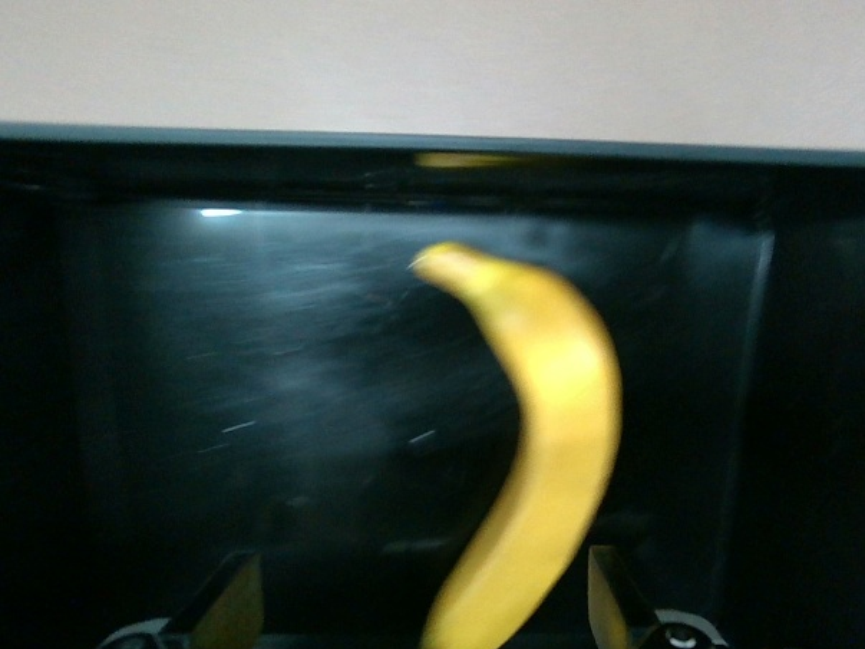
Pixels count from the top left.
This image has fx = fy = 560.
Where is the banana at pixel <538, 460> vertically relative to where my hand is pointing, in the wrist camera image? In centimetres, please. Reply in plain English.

Should be 1.2 centimeters up.

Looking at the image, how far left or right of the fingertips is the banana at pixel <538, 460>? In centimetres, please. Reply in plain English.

4.1 centimeters right to line up with the banana at pixel <538, 460>.

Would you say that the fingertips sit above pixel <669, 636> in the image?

Yes.

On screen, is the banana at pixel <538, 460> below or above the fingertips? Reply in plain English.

In the 2D image, the banana at pixel <538, 460> is above the fingertips.

